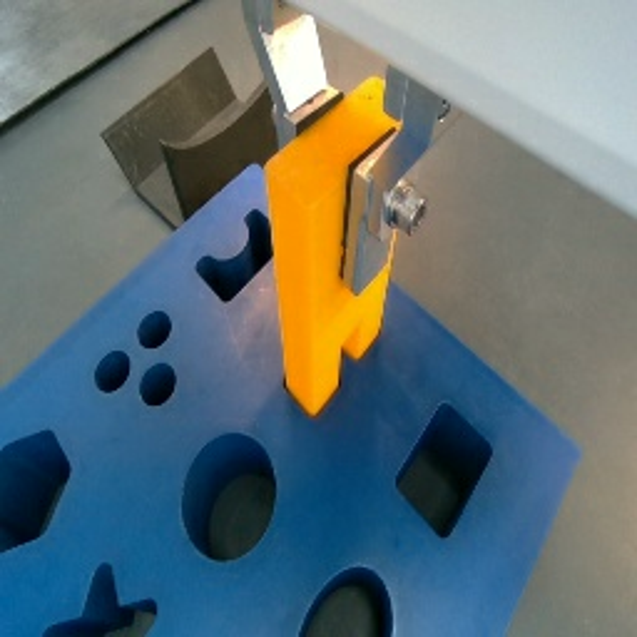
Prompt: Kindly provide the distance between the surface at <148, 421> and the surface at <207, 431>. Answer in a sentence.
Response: I'd say 3.0 cm.

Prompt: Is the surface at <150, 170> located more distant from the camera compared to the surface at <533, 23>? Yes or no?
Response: Yes

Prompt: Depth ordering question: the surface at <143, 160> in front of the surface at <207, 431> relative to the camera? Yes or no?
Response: No

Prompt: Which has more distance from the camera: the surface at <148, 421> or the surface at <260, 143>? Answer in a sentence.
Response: The surface at <260, 143> is farther.

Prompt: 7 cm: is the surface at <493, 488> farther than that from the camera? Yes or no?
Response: Yes

